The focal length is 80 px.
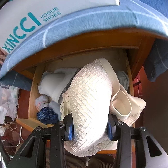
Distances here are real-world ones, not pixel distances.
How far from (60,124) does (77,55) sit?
1.005ft

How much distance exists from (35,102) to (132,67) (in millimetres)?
371

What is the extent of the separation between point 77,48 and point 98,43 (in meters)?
0.043

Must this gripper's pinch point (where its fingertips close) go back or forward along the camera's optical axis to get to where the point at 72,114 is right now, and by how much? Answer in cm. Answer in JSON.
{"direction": "back", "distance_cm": 3.5}

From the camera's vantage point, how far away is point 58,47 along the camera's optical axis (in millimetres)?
142

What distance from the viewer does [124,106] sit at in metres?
0.109

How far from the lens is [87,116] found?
3.19 inches

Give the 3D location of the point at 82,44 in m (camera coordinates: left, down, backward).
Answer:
(0.004, -0.072, -0.134)

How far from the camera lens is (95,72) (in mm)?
109

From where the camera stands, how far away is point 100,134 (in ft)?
0.247

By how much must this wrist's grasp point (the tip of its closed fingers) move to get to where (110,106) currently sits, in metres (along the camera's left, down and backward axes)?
(-0.024, -0.012, 0.026)

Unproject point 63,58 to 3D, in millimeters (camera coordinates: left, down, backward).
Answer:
(97, -120, -346)

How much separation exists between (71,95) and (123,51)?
0.202m

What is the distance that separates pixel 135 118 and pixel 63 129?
0.113 meters

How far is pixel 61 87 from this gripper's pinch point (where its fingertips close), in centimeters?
12.9

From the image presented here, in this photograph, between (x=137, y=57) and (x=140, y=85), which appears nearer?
(x=137, y=57)

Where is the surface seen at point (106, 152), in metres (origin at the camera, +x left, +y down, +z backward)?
(-0.034, 0.112, -0.090)

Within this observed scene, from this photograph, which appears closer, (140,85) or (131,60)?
(131,60)

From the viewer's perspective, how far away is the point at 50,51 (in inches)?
6.14

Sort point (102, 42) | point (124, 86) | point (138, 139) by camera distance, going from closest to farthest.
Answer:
point (138, 139)
point (102, 42)
point (124, 86)

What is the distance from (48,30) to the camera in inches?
2.62

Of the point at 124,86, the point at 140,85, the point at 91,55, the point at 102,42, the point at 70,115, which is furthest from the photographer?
the point at 140,85

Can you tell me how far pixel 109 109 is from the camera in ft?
0.330

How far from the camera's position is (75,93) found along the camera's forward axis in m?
0.097

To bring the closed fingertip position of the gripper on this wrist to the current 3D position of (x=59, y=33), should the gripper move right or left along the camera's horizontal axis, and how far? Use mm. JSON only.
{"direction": "left", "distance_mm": 35}

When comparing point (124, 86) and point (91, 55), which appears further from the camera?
point (91, 55)

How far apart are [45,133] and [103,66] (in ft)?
0.414
